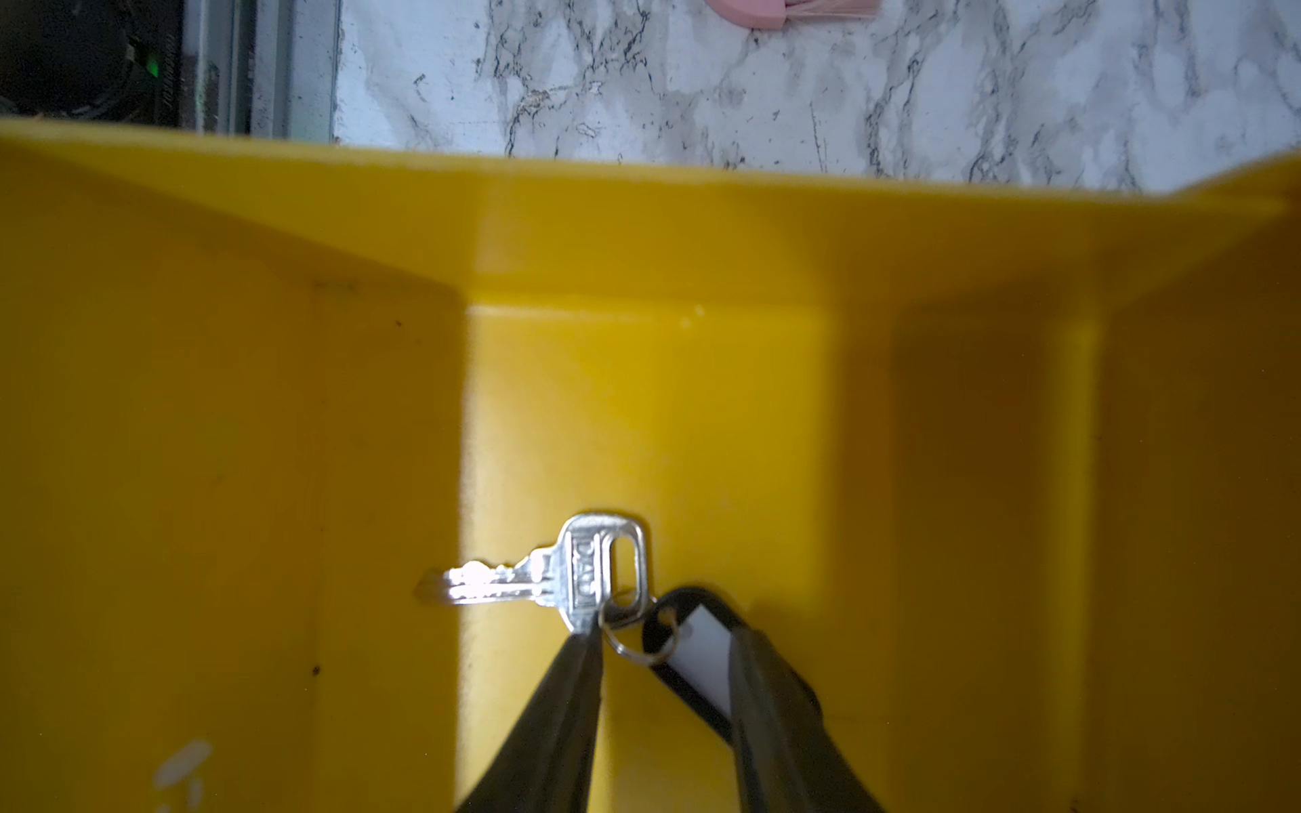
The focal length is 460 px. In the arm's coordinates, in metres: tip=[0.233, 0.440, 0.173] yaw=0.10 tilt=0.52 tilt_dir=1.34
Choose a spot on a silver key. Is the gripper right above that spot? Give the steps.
Silver key: pixel (562, 577)
Going straight down, the gripper lands at: (652, 651)
Error right in the image ≈ -0.020 m
Error up in the image ≈ 0.015 m
Image right, in the arm's axes = (cos(yaw), sin(yaw)) = (cos(0.10), sin(0.10)) = (0.995, 0.100)
Image up, in the arm's axes = (-sin(yaw), cos(yaw)) = (-0.100, 0.995)
Move = error right × image right + error up × image up = -0.020 × (0.995, 0.100) + 0.015 × (-0.100, 0.995) = (-0.021, 0.013) m
New position = tip + move = (0.233, 0.440) + (-0.021, 0.013) = (0.212, 0.453) m
Length of the move = √((-0.021)² + 0.013²) = 0.025 m
Lined up (within 0.02 m)? 0.025 ≥ 0.02, so no
